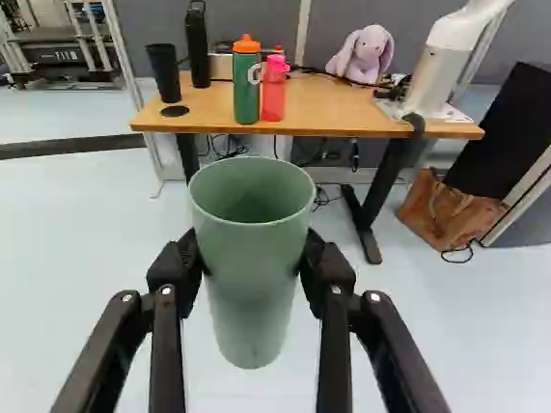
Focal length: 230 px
the green bottle @ (247, 50) aperture needed	66 millimetres
depth reading for the black cup @ (161, 53)	690 millimetres
